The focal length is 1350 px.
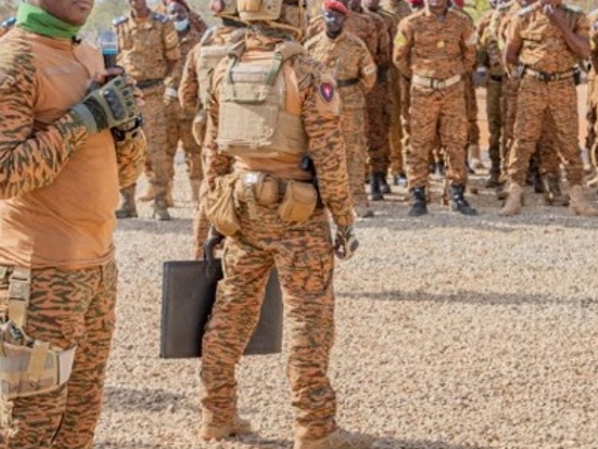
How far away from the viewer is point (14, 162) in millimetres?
3894

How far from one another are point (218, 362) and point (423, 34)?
709 centimetres

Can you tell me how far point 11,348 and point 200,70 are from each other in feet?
9.81

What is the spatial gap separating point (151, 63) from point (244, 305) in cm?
705

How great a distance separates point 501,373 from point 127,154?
378 cm

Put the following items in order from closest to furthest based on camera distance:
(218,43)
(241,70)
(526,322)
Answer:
(241,70), (218,43), (526,322)

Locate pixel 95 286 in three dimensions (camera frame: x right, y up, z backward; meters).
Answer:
(-0.63, -0.19, -4.17)

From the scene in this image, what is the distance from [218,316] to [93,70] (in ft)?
7.01

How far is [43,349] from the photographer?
3.99 m

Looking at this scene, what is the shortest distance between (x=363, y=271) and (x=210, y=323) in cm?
435

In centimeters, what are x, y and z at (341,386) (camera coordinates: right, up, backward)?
(22, -86, -731)

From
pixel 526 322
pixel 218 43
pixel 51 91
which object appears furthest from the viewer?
pixel 526 322

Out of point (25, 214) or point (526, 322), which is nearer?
point (25, 214)

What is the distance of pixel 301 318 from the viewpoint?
5952mm

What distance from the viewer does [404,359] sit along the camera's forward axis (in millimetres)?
7863

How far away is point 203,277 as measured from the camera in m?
6.17

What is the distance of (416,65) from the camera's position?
41.8ft

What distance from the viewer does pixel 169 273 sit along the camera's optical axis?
6116 millimetres

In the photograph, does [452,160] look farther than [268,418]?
Yes

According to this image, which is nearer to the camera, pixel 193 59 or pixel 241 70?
pixel 241 70

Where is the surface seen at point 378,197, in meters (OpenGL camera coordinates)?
(0.82, 0.28, -14.27)

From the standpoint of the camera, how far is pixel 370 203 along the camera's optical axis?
13219 millimetres

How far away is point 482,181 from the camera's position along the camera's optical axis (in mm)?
15412
